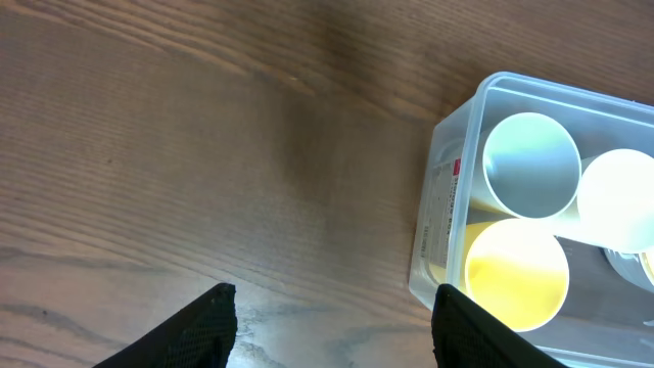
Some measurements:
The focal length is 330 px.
up or down in the cam view to aim at the container located at x=598, y=335
Tell me briefly.
=> Looks like down.
Lateral shift needed to align the end effector with the container located at x=598, y=335? Tell me briefly.
=> I'd say 26.5cm right.
Gripper needs to go left or right to reach the yellow cup located at x=516, y=271? Tell me briefly.
=> Right for the yellow cup located at x=516, y=271.
